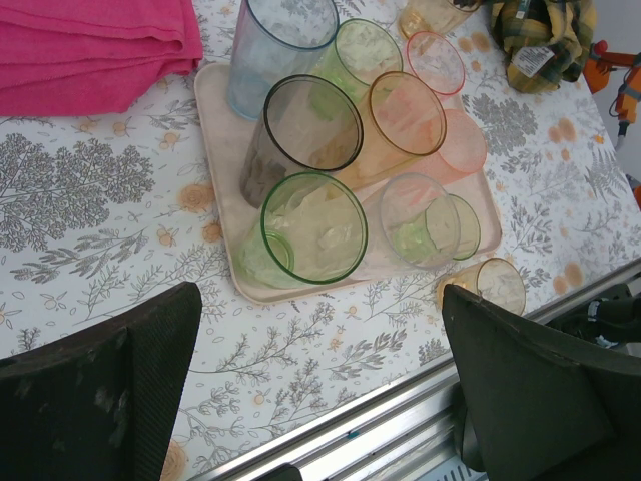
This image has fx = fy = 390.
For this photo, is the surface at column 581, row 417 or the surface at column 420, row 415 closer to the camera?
The surface at column 581, row 417.
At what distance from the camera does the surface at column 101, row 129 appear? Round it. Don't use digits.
Thirty-eight centimetres.
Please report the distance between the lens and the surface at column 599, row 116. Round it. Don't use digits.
Seventy-four centimetres.
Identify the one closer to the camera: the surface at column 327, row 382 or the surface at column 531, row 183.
The surface at column 327, row 382.
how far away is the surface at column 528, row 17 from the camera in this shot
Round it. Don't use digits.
Sixty-one centimetres.
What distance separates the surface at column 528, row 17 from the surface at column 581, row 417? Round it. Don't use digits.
Seventy-two centimetres.
